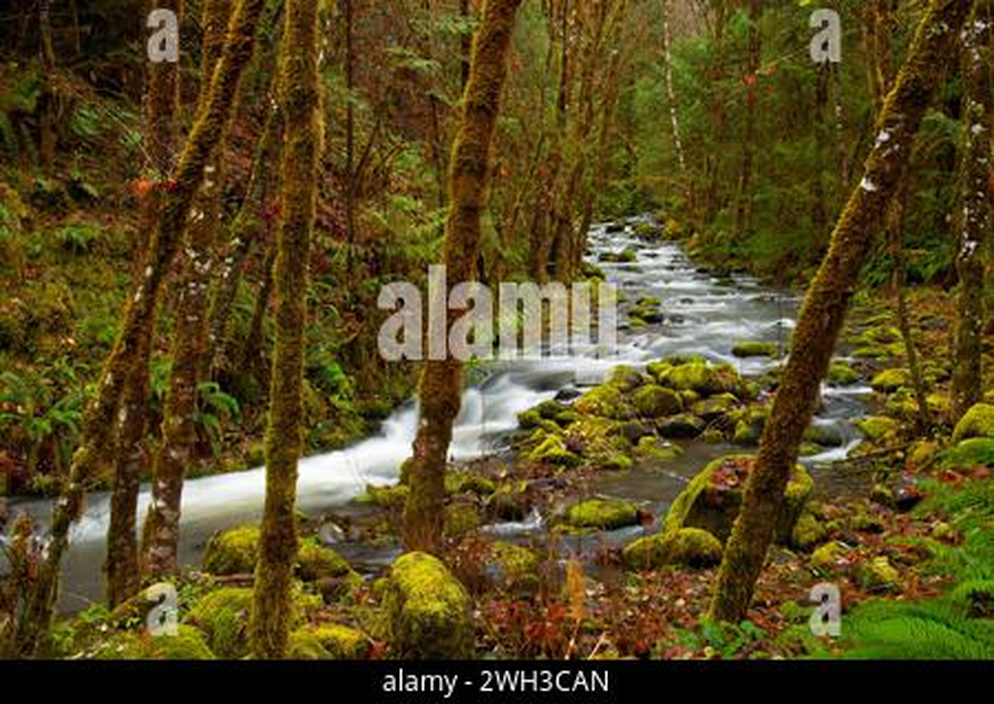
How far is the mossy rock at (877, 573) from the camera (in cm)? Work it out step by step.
Opposite edges: (855, 574), (899, 574)
Real size ≈ 32.5 cm
Apparent size = 899 - 855 = 44 px
Focal length ≈ 820 px
Depth = focal length * real size / apparent size = 820 * 32.5 / 44 = 605.7 cm
